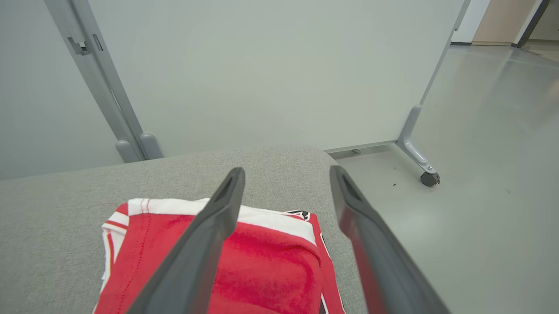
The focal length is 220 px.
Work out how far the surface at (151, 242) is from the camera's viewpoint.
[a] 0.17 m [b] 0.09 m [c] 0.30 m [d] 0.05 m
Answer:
[a] 0.17 m
